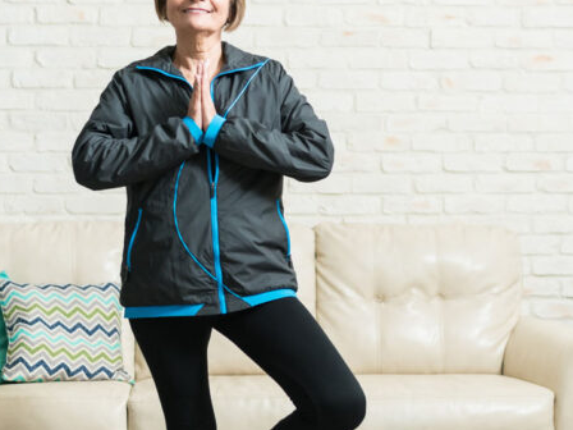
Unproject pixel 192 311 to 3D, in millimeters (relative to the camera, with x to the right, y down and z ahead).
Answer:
(-181, 187, 2034)

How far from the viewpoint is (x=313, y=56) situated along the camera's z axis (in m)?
3.74

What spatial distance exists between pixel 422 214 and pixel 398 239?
0.31m

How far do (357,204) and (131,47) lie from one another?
0.96m

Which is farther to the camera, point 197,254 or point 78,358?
point 78,358

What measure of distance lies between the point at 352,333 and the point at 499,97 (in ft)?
3.42

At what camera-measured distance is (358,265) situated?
3.45 metres

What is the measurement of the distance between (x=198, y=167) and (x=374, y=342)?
144cm

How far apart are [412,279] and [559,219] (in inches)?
26.7

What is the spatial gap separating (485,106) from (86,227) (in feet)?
4.78

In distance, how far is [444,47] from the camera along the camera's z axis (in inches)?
148

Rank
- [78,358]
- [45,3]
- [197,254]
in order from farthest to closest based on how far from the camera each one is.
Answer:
[45,3], [78,358], [197,254]

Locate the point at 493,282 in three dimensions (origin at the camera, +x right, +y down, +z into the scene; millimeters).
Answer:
(682, 222, 3447)

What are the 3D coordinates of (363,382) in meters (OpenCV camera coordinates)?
(0.23, 0.49, 3.09)

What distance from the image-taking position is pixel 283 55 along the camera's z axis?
3.74m

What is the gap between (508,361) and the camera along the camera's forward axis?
10.9 feet

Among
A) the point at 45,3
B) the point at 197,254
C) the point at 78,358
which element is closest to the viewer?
the point at 197,254

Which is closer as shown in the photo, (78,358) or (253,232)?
(253,232)

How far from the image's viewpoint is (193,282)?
2029mm

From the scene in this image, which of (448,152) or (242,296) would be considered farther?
(448,152)

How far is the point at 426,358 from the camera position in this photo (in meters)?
3.35

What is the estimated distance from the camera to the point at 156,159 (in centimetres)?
204

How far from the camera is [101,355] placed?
10.3ft
